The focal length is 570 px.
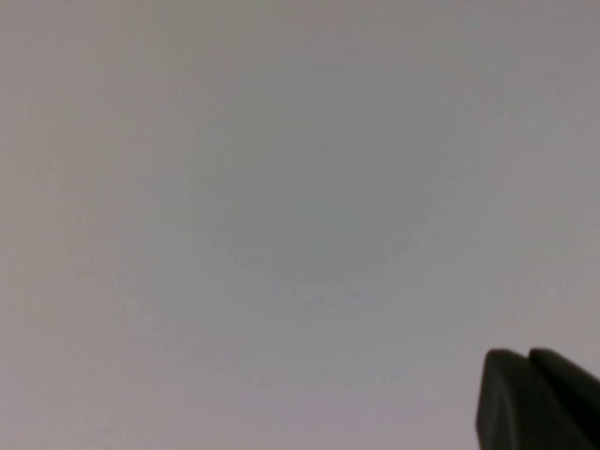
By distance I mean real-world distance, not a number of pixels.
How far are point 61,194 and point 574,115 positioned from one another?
404 mm

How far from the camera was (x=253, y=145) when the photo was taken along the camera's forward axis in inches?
17.56

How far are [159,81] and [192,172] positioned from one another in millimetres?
73

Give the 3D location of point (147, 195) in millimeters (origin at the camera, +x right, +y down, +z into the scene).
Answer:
(-120, -33, 452)

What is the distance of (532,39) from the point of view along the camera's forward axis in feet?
1.423

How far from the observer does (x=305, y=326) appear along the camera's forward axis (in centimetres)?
46.4

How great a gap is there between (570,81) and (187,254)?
325 millimetres

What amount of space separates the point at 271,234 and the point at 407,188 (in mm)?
114

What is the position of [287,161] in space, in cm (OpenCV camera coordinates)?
(-0.9, -5.9, 44.7)

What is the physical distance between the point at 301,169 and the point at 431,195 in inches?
4.13

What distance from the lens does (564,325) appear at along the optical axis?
1.508 ft

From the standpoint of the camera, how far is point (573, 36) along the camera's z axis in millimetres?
433

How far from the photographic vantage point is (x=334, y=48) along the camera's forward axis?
1.432 ft

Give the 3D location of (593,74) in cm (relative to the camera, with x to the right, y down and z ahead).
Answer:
(22.5, -12.4, 43.6)

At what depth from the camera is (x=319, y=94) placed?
44.1 centimetres

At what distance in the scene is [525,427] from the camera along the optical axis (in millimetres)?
85

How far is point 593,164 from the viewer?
1.462ft
